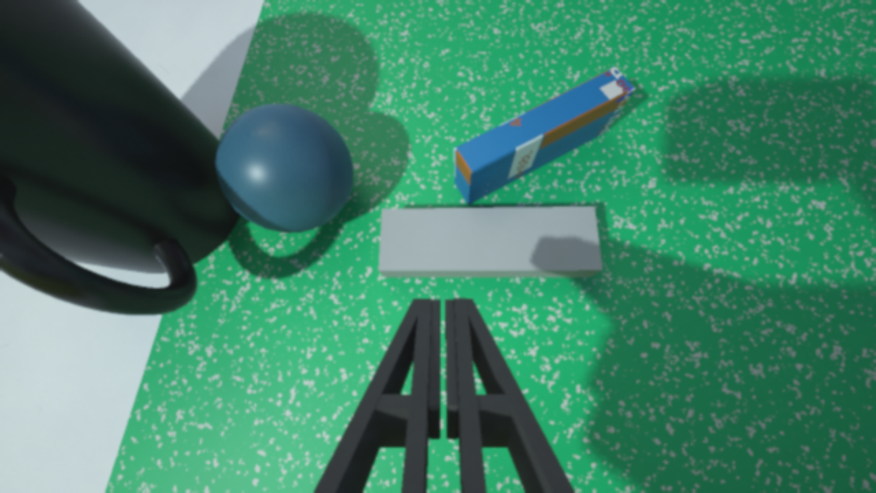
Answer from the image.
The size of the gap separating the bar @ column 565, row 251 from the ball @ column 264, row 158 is 1.7 centimeters.
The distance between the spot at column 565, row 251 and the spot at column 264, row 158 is 12.9 centimeters.
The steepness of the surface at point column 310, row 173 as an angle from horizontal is 50°.
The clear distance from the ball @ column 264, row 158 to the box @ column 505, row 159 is 4.7 centimeters.
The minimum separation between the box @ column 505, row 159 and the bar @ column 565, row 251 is 0.8 centimeters.
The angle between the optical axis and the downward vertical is 17°.
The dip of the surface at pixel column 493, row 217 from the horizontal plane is 0°.
